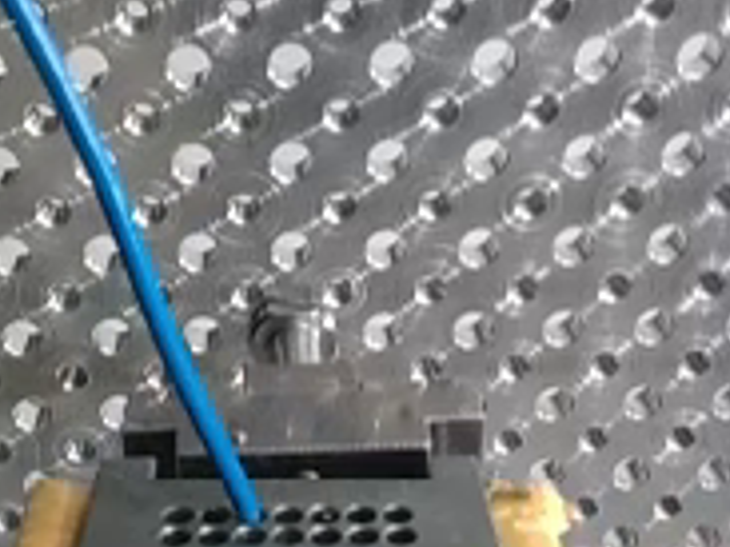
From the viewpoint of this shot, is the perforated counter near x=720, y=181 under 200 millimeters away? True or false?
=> false
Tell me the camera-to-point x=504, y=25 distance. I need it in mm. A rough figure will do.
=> 242 millimeters
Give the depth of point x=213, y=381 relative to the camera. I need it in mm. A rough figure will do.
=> 271 millimeters
